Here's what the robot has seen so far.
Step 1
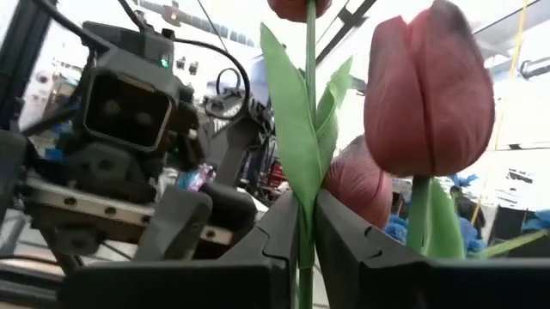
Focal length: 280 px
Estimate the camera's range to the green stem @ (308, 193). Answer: 9.9 centimetres
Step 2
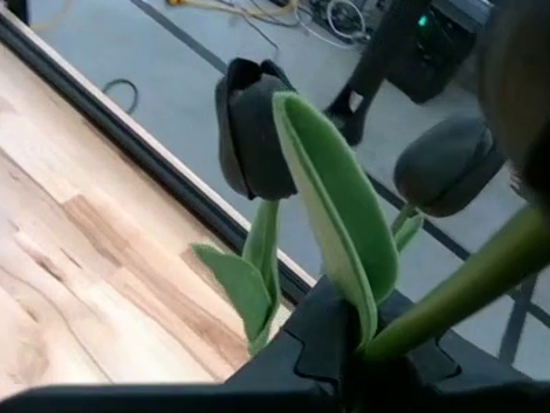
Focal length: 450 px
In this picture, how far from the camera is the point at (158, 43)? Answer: 232.8 centimetres
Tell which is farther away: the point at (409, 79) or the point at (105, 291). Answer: The point at (409, 79)
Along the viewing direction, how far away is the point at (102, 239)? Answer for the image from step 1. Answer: 17.5 centimetres
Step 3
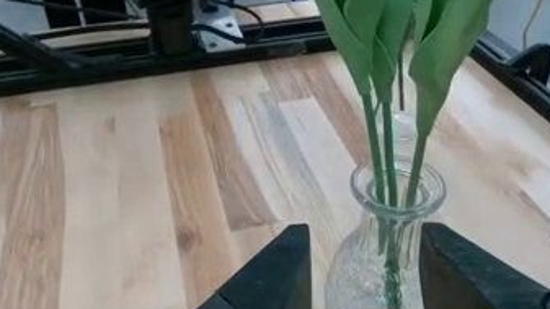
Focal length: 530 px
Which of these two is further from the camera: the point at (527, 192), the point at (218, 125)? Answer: The point at (218, 125)
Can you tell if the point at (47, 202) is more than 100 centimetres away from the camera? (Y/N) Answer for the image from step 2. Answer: N
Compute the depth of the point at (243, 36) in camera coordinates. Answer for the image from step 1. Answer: 300.2 centimetres
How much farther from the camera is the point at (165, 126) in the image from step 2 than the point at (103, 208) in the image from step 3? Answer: 147.8 centimetres
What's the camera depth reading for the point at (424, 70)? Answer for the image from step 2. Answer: 273.0 centimetres
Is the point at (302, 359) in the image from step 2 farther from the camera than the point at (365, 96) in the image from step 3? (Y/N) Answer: N
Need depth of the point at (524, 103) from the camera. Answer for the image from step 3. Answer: 59.4 centimetres
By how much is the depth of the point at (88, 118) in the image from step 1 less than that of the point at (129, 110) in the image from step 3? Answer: 44.9 centimetres
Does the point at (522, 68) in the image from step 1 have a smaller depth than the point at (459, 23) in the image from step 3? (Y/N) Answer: N
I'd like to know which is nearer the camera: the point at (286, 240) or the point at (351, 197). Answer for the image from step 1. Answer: The point at (286, 240)
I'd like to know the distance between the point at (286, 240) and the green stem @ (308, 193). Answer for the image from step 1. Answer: 3.4 centimetres
